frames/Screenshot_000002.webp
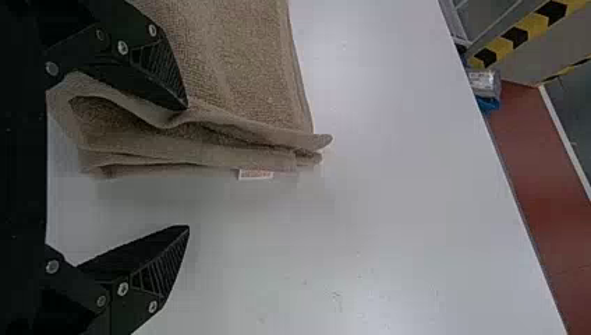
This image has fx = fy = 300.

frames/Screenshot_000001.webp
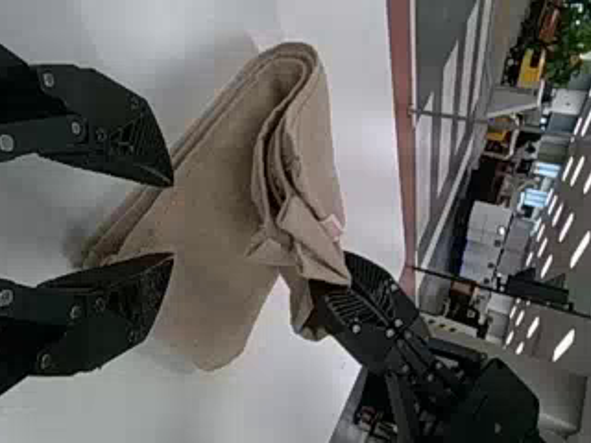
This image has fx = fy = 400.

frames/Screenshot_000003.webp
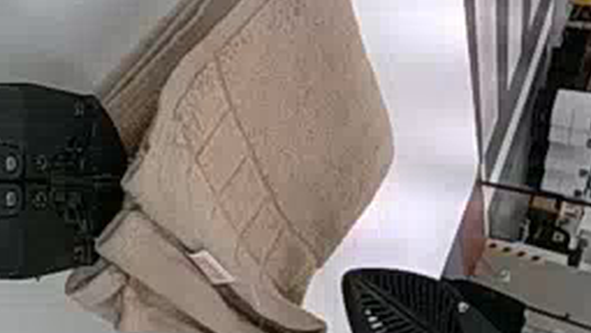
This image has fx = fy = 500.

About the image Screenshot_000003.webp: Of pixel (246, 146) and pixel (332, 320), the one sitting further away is pixel (332, 320).
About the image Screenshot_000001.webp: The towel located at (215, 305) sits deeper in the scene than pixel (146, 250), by 7 cm.
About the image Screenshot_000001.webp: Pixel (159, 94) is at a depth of 24 cm.
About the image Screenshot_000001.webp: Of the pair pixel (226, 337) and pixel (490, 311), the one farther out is pixel (490, 311).
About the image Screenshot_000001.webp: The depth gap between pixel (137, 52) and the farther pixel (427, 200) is 484 cm.
